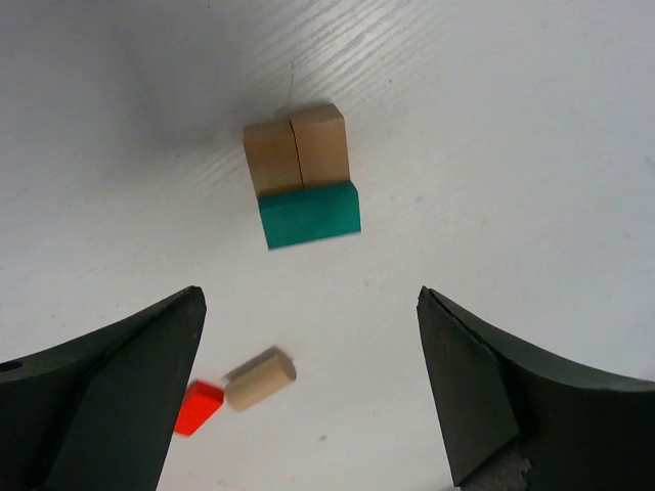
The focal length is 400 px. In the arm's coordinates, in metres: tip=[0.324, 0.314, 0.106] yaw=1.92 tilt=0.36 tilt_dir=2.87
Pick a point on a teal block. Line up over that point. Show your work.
Teal block: pixel (299, 217)
Spot straight below the gripper: (289, 215)
Error right in the image ≈ 0.005 m
Error up in the image ≈ -0.002 m
Image right, in the arm's axes = (cos(yaw), sin(yaw)) = (cos(1.92), sin(1.92)) = (-0.342, 0.940)
Image up, in the arm's axes = (-sin(yaw), cos(yaw)) = (-0.940, -0.342)
Move = error right × image right + error up × image up = 0.005 × (-0.342, 0.940) + (-0.002) × (-0.940, -0.342) = (0.000, 0.005) m
New position = tip + move = (0.324, 0.314) + (0.000, 0.005) = (0.324, 0.319) m
Length of the move = √(0.000² + 0.005²) = 0.005 m
Already lined up (within 0.02 m)? 0.005 < 0.02, so yes
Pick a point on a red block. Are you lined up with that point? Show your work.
Red block: pixel (203, 398)
Spot straight below the gripper: (289, 215)
Error right in the image ≈ -0.070 m
Error up in the image ≈ -0.165 m
Image right, in the arm's axes = (cos(yaw), sin(yaw)) = (cos(1.92), sin(1.92)) = (-0.342, 0.940)
Image up, in the arm's axes = (-sin(yaw), cos(yaw)) = (-0.940, -0.342)
Move = error right × image right + error up × image up = -0.070 × (-0.342, 0.940) + (-0.165) × (-0.940, -0.342) = (0.179, -0.009) m
New position = tip + move = (0.324, 0.314) + (0.179, -0.009) = (0.503, 0.305) m
Length of the move = √(0.179² + (-0.009)²) = 0.179 m
Lined up (within 0.02 m)? 0.179 ≥ 0.02, so no
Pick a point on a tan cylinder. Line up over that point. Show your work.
Tan cylinder: pixel (273, 373)
Spot straight below the gripper: (289, 215)
Error right in the image ≈ -0.015 m
Error up in the image ≈ -0.138 m
Image right, in the arm's axes = (cos(yaw), sin(yaw)) = (cos(1.92), sin(1.92)) = (-0.342, 0.940)
Image up, in the arm's axes = (-sin(yaw), cos(yaw)) = (-0.940, -0.342)
Move = error right × image right + error up × image up = -0.015 × (-0.342, 0.940) + (-0.138) × (-0.940, -0.342) = (0.135, 0.033) m
New position = tip + move = (0.324, 0.314) + (0.135, 0.033) = (0.459, 0.347) m
Length of the move = √(0.135² + 0.033²) = 0.139 m
Already lined up (within 0.02 m)? 0.139 ≥ 0.02, so no
